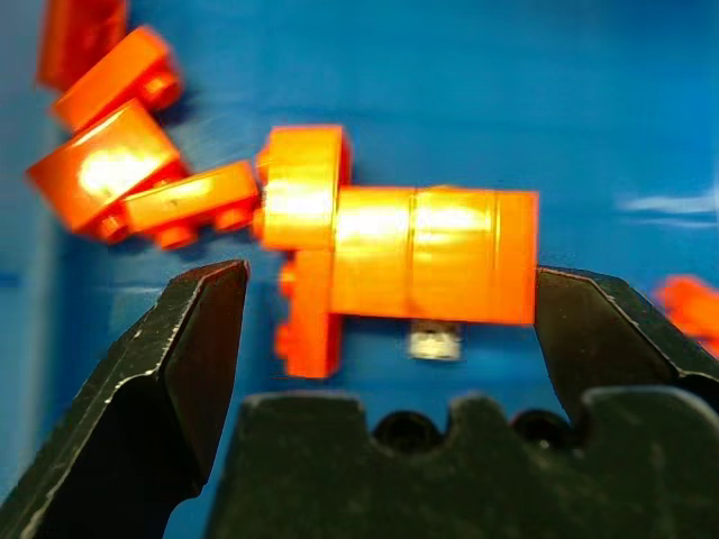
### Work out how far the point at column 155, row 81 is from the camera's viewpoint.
around 109 mm

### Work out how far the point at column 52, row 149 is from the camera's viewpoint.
around 108 mm

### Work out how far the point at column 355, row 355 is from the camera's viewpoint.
around 117 mm

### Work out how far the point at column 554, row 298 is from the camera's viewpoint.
around 91 mm

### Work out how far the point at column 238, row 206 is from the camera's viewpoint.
around 108 mm

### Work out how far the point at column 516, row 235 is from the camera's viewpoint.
around 97 mm

